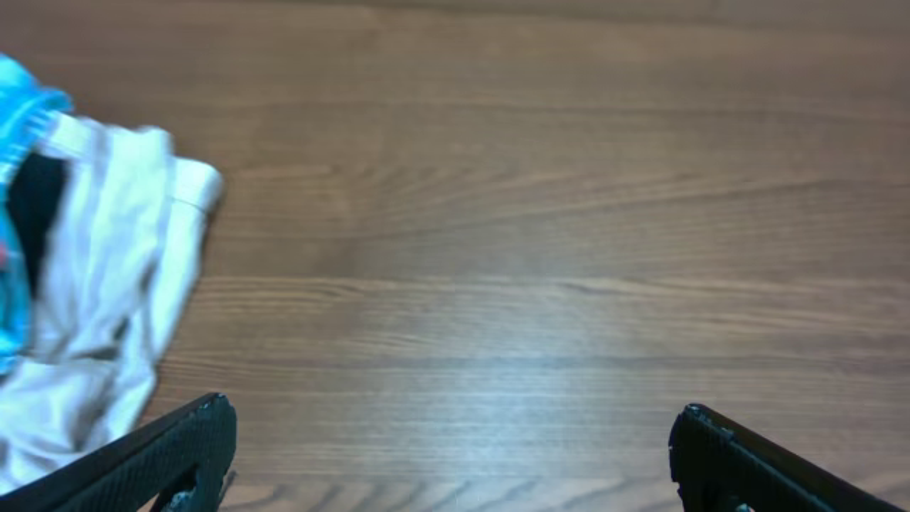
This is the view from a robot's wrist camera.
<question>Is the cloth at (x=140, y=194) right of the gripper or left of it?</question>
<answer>I'm going with left.</answer>
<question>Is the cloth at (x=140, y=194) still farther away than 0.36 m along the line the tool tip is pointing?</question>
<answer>No</answer>
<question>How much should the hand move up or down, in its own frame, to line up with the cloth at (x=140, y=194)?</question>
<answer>Shift 0.041 m down.</answer>
